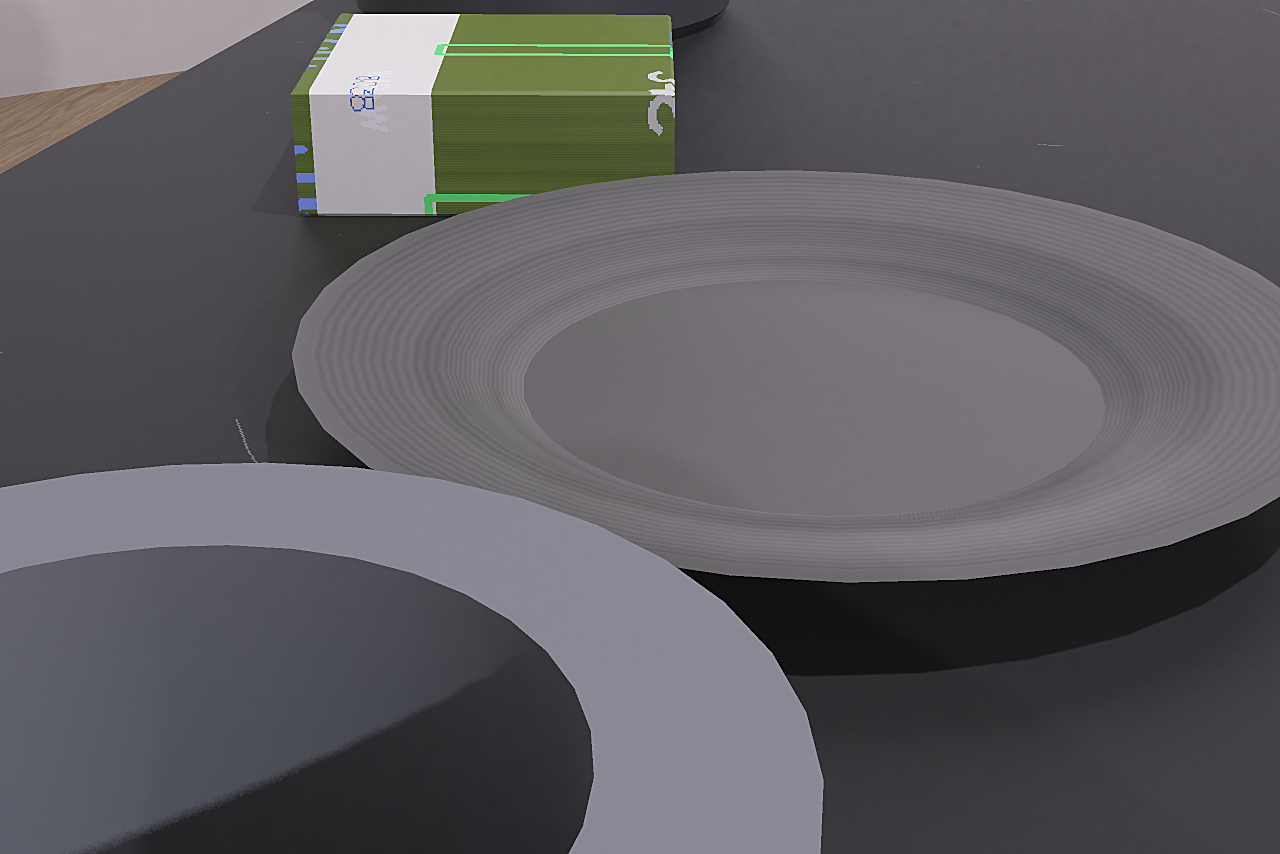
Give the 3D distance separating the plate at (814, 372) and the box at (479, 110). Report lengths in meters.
about 0.117 meters
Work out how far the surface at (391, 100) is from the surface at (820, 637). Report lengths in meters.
about 0.196 meters
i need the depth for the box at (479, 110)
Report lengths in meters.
about 0.419 meters
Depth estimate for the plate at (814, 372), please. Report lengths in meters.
about 0.341 meters
